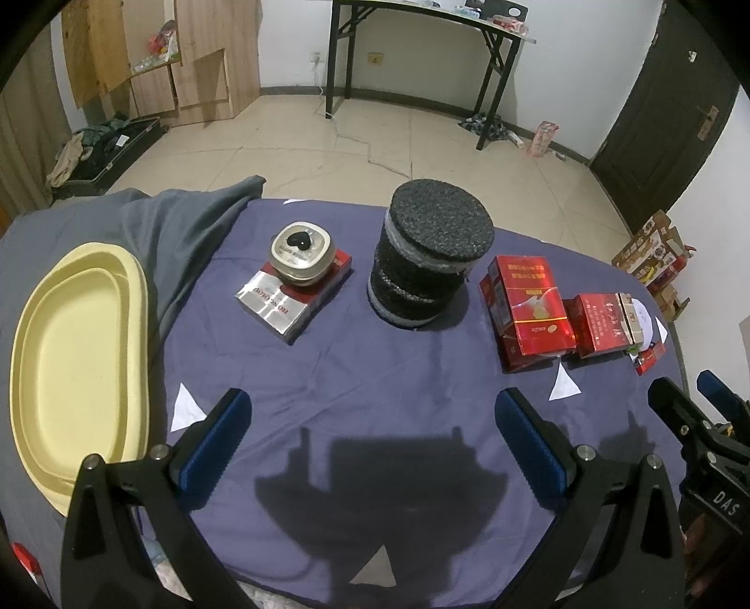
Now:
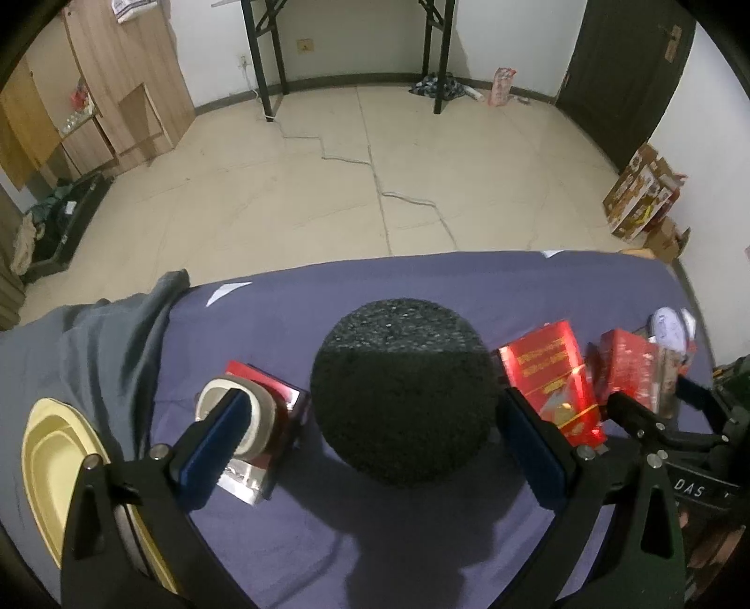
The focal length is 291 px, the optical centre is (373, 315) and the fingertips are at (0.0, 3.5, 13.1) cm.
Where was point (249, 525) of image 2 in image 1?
[260, 368]
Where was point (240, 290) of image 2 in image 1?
[310, 201]
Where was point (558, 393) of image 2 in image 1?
[537, 297]
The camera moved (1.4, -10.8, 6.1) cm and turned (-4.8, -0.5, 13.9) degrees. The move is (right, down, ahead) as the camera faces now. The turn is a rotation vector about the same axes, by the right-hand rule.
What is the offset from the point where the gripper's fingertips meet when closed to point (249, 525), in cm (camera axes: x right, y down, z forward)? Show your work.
Same point in image 1: (260, 368)
Lens distortion: too large to triangulate
Depth by eye ≈ 15.4 cm
Right of the camera ≈ -8.9 cm
Down from the camera ≈ 15.1 cm
Offset = (right, down, depth) − fingertips = (-8.9, 15.1, 15.4) − (0.0, 3.5, 13.1) = (-8.9, 11.6, 2.3) cm
Would the fingertips close on that exact spot? no
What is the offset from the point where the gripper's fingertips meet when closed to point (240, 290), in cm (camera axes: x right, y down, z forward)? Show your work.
Same point in image 1: (310, 201)
Lens distortion: too large to triangulate
Depth by eye ≈ 21.5 cm
Right of the camera ≈ -10.6 cm
Down from the camera ≈ -2.0 cm
Offset = (right, down, depth) − fingertips = (-10.6, -2.0, 21.5) − (0.0, 3.5, 13.1) = (-10.6, -5.5, 8.4) cm
Would the fingertips close on that exact spot? no
